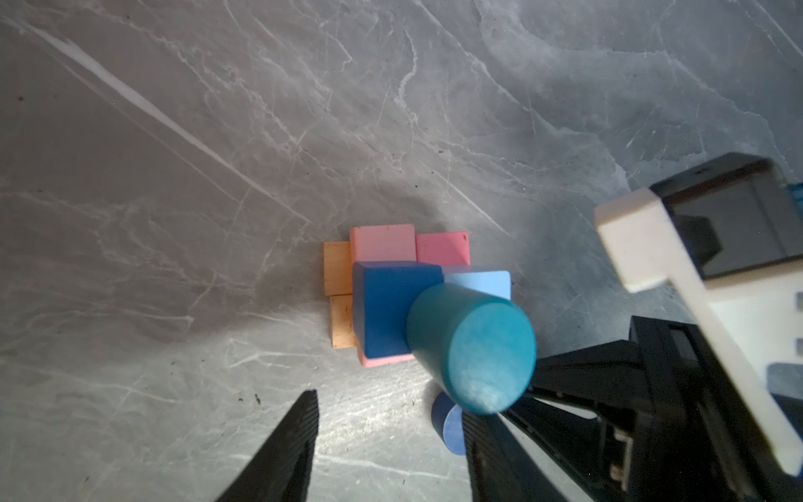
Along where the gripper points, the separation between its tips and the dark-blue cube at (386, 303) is 18 mm.
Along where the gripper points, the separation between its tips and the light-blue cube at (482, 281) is 30 mm.
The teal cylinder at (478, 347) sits 40 mm from the gripper's fingertips.
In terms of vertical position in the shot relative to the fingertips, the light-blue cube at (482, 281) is further up.
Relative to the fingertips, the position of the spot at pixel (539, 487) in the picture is lower.
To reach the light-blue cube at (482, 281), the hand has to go right.
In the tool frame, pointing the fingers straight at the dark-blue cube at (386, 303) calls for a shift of 1 mm to the left and 27 mm up.
